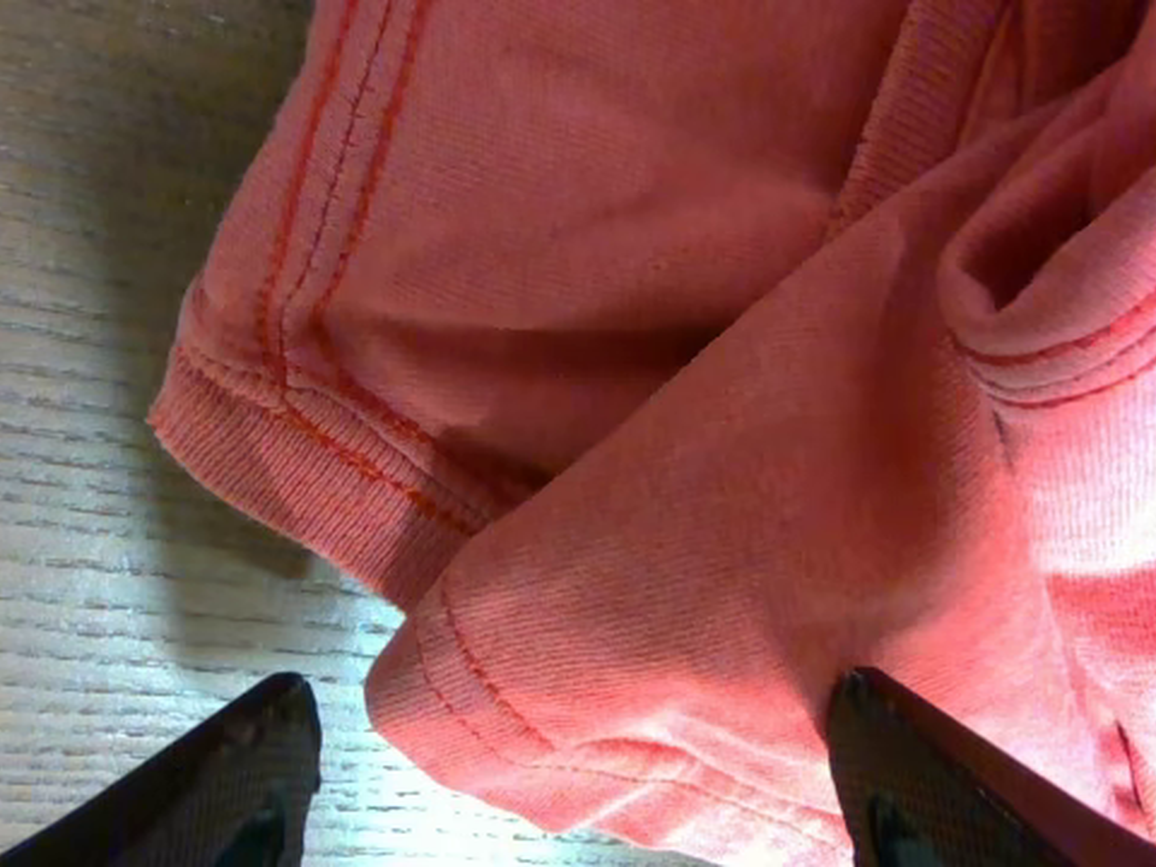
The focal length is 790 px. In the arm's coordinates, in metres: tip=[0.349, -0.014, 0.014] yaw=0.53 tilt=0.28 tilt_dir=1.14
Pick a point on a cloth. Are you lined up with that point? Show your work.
Cloth: at (759, 328)
Where the gripper would land: (569, 711)
Error right in the picture ≈ 0.022 m
Error up in the picture ≈ 0.046 m
Picture right, in the arm's axes = (cos(yaw), sin(yaw)) = (cos(0.53), sin(0.53)) = (0.863, 0.506)
Picture up, in the arm's axes = (-sin(yaw), cos(yaw)) = (-0.506, 0.863)
Move = error right · picture right + error up · picture up = 0.022 · (0.863, 0.506) + 0.046 · (-0.506, 0.863) = (-0.004, 0.051) m
New position = tip + move = (0.349, -0.014) + (-0.004, 0.051) = (0.345, 0.037) m
Distance to move = √((-0.004)² + 0.051²) = 0.051 m
Lined up (within 0.02 m)? 0.051 ≥ 0.02, so no
